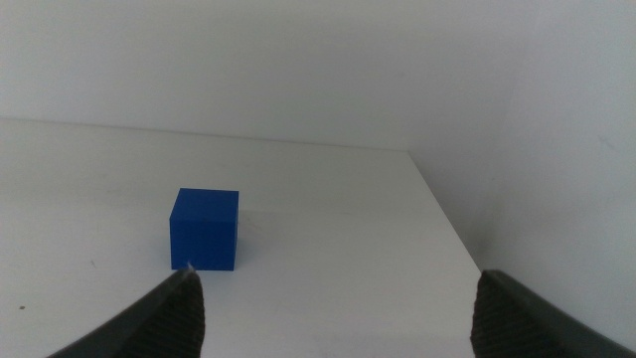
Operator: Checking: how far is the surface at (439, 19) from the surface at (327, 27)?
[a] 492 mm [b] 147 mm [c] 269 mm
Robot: [b] 147 mm
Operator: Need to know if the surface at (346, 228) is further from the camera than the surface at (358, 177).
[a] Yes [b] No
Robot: [b] No
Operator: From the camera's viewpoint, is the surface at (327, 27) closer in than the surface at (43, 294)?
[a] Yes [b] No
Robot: [b] No
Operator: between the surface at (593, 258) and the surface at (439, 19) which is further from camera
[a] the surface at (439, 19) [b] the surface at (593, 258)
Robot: [a] the surface at (439, 19)
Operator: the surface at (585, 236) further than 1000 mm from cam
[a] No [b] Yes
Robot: [a] No
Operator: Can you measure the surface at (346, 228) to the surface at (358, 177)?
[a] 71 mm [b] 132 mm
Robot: [b] 132 mm
